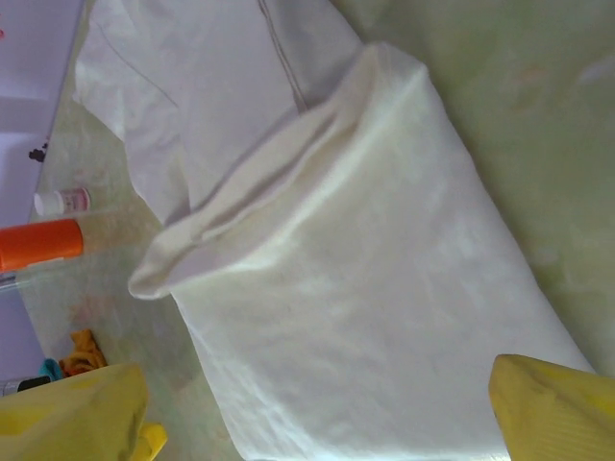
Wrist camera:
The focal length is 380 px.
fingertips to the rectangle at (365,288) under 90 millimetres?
no

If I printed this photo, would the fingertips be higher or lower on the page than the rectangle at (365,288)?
lower

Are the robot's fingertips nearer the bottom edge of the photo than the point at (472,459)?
no

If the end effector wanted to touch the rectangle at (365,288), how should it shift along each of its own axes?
right 30 millimetres, down 47 millimetres and forward 111 millimetres

